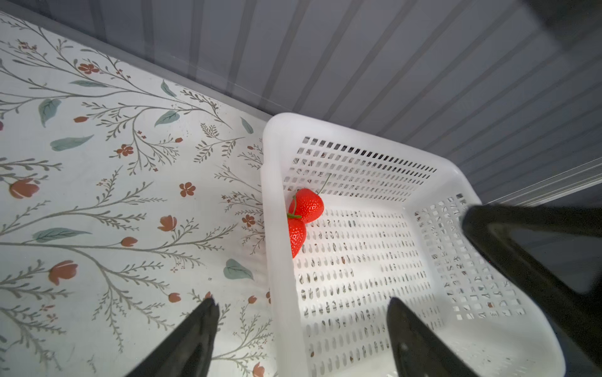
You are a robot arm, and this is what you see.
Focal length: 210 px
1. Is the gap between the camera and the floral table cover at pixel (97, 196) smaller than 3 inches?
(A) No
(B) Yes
(A)
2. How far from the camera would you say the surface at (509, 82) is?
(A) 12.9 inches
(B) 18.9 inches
(A)
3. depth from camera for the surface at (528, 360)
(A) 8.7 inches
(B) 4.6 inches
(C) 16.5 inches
(A)
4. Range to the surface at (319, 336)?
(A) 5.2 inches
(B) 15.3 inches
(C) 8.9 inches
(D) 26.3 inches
(C)
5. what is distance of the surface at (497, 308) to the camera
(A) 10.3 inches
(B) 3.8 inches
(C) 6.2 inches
(A)
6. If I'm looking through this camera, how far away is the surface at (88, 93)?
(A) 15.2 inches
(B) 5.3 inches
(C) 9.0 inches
(C)
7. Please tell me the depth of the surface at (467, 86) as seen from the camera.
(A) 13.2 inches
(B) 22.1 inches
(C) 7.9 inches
(A)
